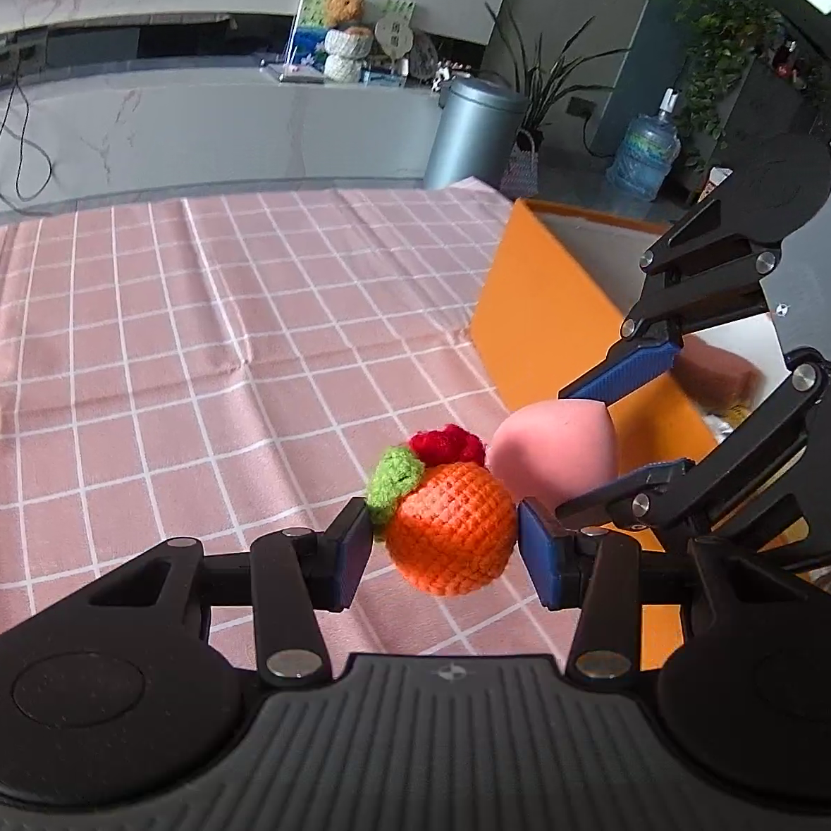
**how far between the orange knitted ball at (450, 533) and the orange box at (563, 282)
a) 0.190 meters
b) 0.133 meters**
a

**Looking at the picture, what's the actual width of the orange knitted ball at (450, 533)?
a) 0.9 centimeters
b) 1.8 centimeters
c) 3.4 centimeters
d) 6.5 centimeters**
c

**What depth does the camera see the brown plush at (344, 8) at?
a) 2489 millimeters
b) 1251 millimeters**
b

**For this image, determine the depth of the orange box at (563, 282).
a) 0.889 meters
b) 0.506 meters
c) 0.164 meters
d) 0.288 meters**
d

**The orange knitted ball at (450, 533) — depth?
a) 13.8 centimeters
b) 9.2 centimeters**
a

